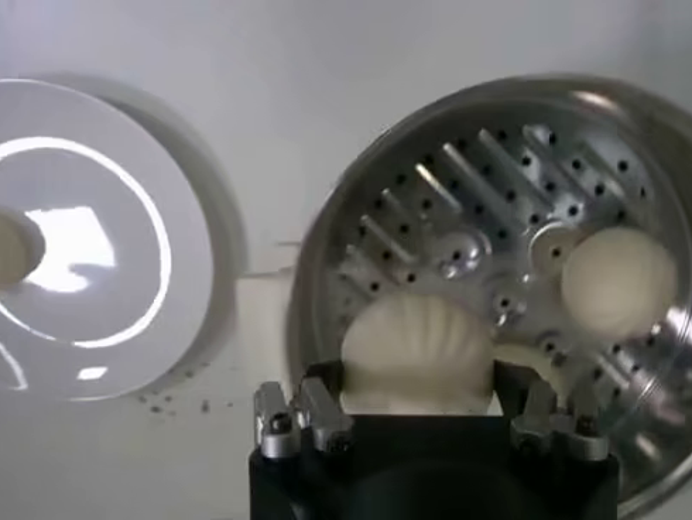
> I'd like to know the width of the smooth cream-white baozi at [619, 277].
7.5 centimeters, roughly.
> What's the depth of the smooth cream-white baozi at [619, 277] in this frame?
Somewhere near 30.4 centimeters.
